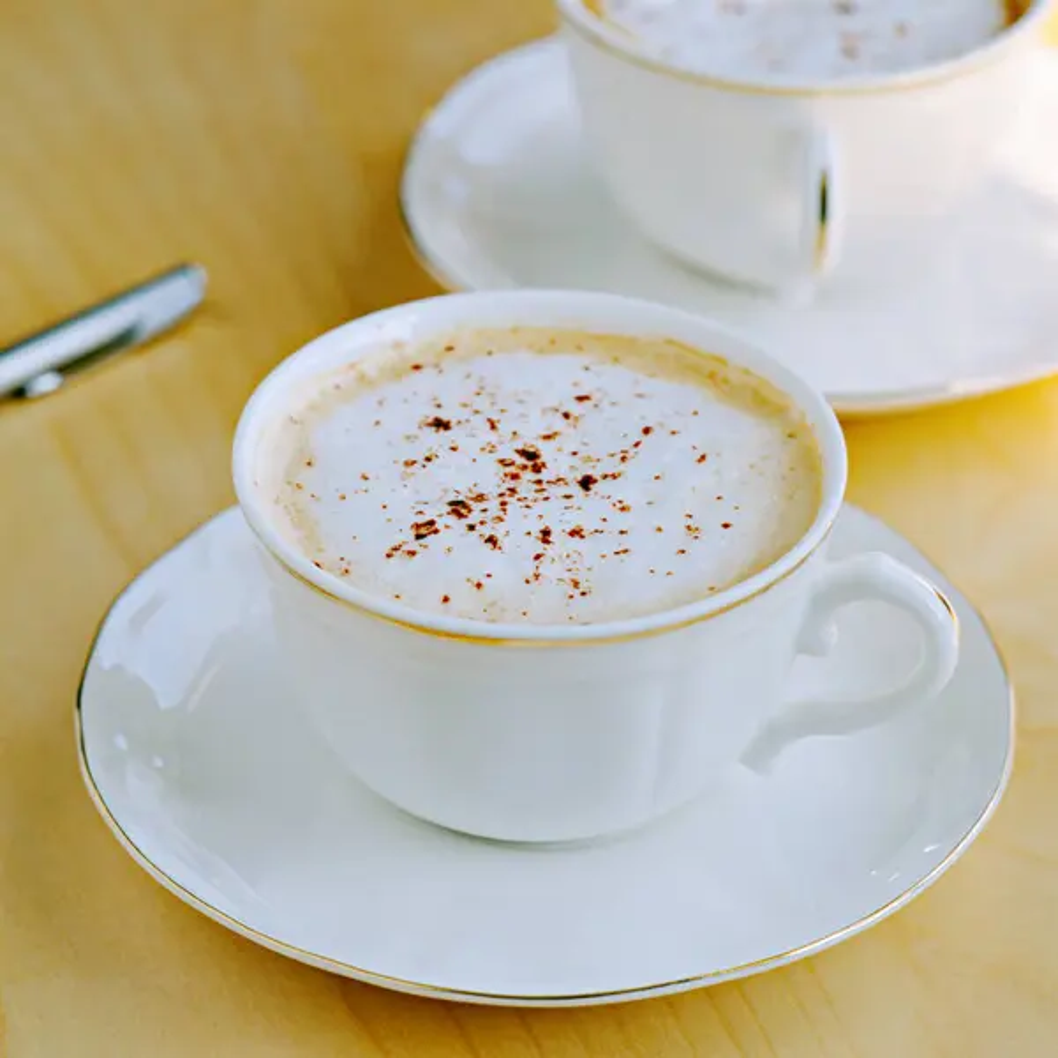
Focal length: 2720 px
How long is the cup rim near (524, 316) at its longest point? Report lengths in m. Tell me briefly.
0.102 m.
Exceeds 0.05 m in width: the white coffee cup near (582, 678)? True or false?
True
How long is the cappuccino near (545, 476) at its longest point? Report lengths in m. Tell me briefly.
It measures roughly 0.090 m.
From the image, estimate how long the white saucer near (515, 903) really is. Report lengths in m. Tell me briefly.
Maybe 0.142 m.
